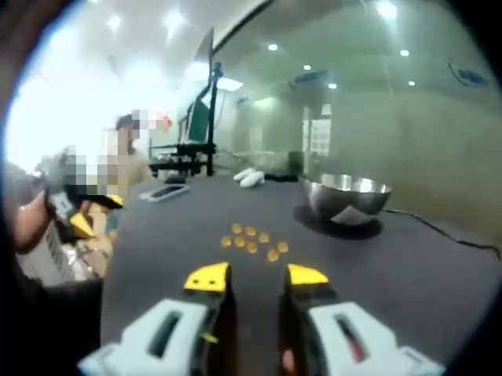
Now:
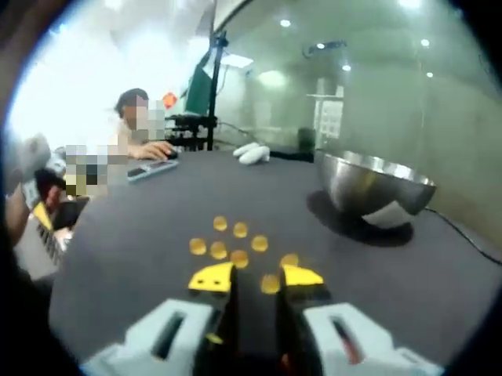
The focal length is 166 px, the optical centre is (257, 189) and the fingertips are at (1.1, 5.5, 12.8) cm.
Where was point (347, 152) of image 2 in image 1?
[323, 174]
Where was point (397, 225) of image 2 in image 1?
[362, 223]
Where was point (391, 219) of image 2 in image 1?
[353, 218]
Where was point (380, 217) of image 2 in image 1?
[342, 217]
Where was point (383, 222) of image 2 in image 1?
[347, 221]
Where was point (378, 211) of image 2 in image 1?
[339, 213]
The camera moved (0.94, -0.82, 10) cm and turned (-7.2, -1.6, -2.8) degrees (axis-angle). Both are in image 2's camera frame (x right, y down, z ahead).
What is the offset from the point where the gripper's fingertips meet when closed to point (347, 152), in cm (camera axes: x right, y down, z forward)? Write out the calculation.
Match in image 1: (323, 174)
Lens distortion: too large to triangulate
Estimated depth ≈ 27.6 cm
Right of the camera ≈ 17.3 cm
Down from the camera ≈ -7.1 cm
Offset = (right, down, depth) − fingertips = (17.3, -7.1, 27.6) − (1.1, 5.5, 12.8) = (16.2, -12.6, 14.8) cm
If I closed now, would that point be between the fingertips? no
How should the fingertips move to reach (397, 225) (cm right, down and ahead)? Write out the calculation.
Match in image 1: (362, 223)
Lens distortion: too large to triangulate
Estimated depth ≈ 14.6 cm
Right of the camera ≈ 17.3 cm
Down from the camera ≈ 4.5 cm
Offset = (right, down, depth) − fingertips = (17.3, 4.5, 14.6) − (1.1, 5.5, 12.8) = (16.2, -1.0, 1.8) cm
If I closed now, would that point be between the fingertips? no
